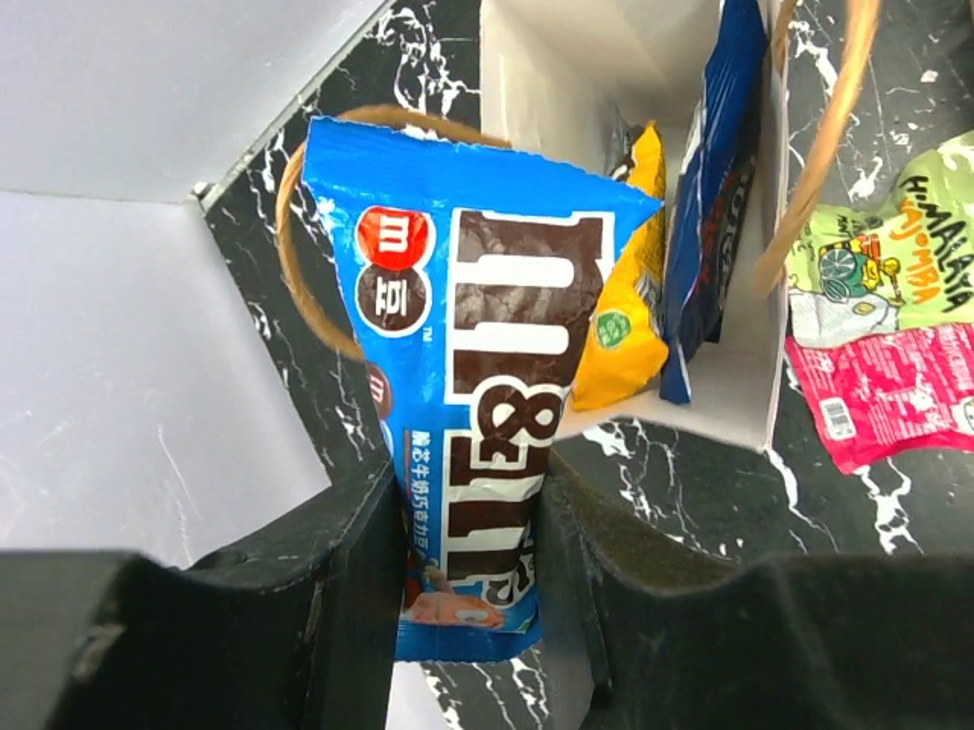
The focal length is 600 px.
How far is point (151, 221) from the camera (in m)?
0.558
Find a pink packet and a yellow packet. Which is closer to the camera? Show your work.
Pink packet: at (884, 394), depth ≈ 31.4 cm
Yellow packet: at (624, 356), depth ≈ 20.8 cm
Comparison: 20.8 < 31.4
Answer: yellow packet
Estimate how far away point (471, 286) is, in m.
0.093
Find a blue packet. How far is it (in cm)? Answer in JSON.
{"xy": [478, 251], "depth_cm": 9.2}
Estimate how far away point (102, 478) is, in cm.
42.6
